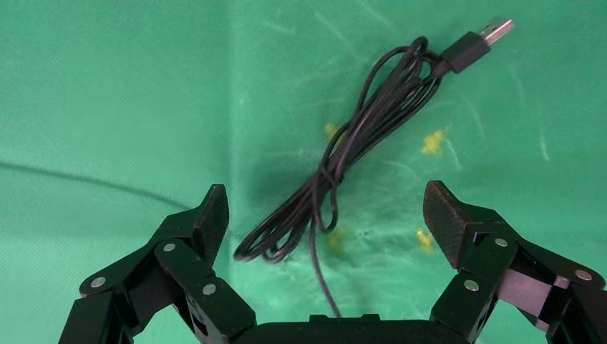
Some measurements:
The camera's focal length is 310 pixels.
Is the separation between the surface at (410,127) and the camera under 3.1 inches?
No

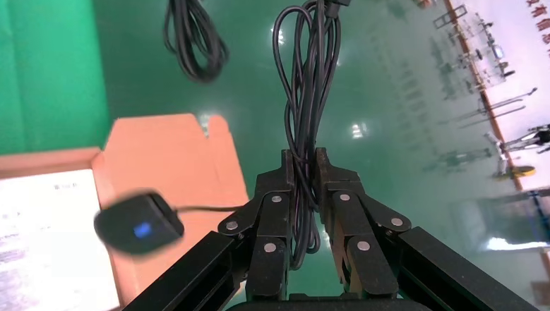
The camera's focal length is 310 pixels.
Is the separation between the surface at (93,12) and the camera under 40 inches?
Yes

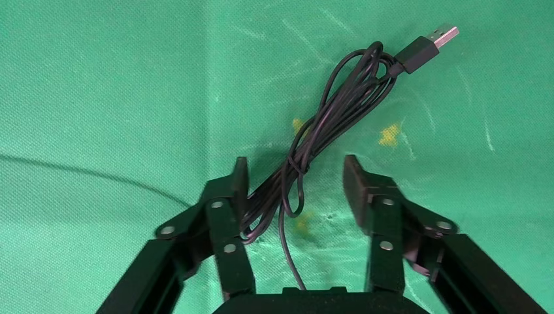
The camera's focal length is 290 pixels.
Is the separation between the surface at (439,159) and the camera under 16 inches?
Yes

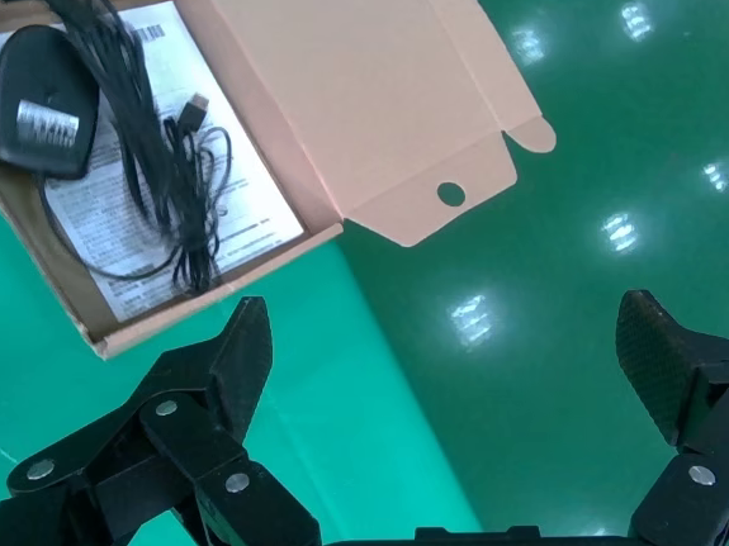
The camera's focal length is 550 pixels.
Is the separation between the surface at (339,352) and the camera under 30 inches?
Yes

